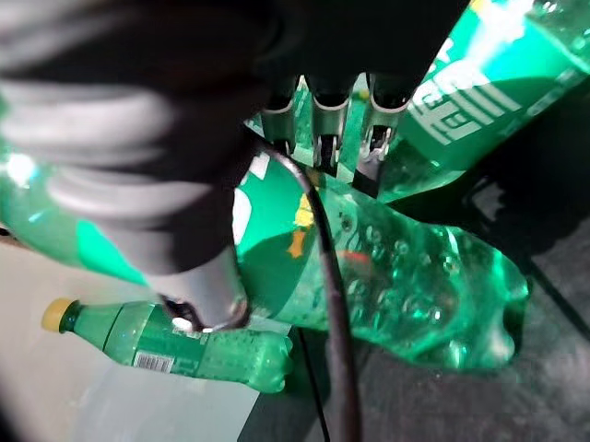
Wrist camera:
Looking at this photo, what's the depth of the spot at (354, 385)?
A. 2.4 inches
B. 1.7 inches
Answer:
A
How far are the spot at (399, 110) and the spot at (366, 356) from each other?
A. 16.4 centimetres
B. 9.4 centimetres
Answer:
A
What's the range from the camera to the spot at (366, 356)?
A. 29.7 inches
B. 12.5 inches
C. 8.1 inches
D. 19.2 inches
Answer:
C
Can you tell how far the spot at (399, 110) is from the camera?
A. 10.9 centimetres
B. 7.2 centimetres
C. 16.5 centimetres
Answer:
A
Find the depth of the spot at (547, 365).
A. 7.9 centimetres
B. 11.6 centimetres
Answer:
B
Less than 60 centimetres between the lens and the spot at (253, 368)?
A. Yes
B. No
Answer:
A
